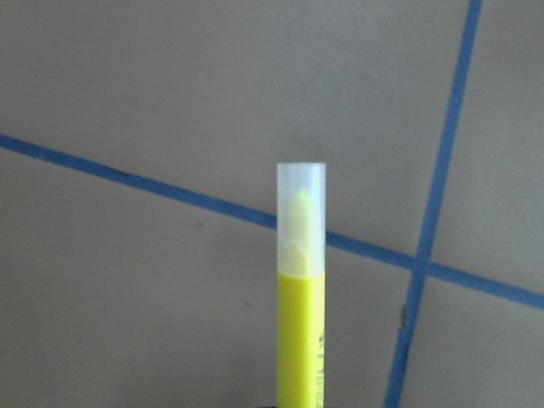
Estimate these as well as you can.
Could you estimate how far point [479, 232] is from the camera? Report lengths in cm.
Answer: ~32.0 centimetres.
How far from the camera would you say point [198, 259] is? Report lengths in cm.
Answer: ~31.3 centimetres.
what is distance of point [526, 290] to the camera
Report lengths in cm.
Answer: ~31.2 centimetres.
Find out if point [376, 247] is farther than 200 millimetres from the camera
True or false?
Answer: True.
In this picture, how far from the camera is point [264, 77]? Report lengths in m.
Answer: ~0.345 metres.
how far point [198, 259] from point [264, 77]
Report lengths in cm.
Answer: ~15.0 centimetres.
